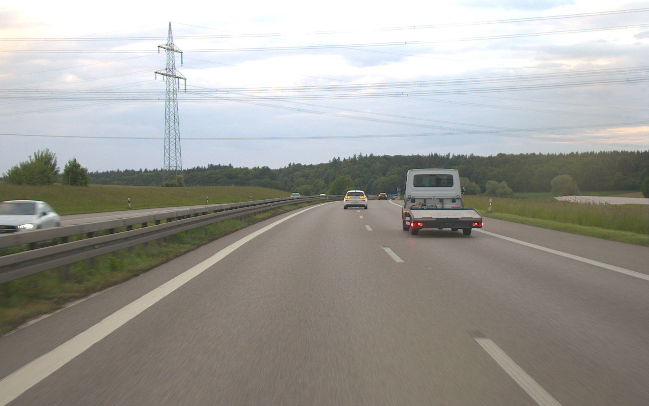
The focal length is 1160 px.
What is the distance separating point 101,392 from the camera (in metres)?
8.72

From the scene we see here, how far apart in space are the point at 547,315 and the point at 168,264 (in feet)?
33.8

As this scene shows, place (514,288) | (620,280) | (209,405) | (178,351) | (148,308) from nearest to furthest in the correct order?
(209,405), (178,351), (148,308), (514,288), (620,280)

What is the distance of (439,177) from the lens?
39.1 meters

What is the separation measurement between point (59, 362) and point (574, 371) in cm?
444

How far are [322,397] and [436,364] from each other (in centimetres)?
186

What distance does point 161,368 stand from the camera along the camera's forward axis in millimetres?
9757

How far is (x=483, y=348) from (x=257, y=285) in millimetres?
7613

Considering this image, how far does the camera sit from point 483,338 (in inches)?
472

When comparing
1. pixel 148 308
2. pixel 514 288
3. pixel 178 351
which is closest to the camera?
pixel 178 351

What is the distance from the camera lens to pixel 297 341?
457 inches

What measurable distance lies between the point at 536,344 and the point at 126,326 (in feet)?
14.5

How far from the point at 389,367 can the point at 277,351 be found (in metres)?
1.38

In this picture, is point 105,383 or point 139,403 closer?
point 139,403

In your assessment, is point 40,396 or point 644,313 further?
point 644,313

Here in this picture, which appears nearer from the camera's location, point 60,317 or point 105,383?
point 105,383

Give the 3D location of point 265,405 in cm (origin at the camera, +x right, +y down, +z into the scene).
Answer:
(-40, 145, 820)

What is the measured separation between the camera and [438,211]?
35.9 metres

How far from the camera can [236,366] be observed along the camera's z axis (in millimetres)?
9983

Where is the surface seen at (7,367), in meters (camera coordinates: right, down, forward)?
(-2.65, 1.42, 9.77)

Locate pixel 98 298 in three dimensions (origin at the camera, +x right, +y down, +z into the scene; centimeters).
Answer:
(-307, 136, 1592)

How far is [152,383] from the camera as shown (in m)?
9.14

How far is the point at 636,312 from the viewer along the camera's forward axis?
1443 cm
